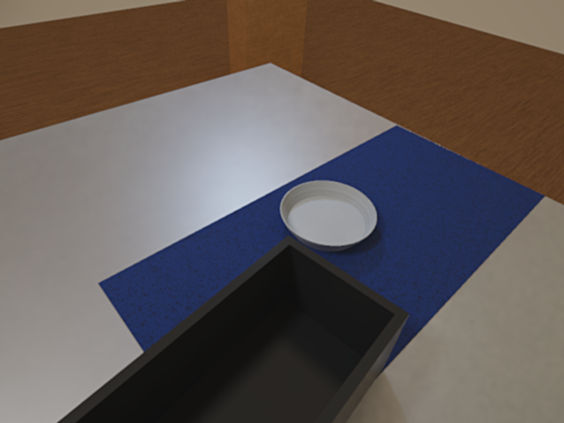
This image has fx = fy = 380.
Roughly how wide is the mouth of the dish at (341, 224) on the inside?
10.9 cm
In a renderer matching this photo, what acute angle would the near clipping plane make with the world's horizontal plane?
48°
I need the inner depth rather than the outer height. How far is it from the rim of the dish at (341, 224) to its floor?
1.8 cm
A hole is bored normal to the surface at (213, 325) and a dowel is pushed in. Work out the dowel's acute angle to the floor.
0°
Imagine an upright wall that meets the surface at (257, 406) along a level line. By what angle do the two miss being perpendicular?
0°
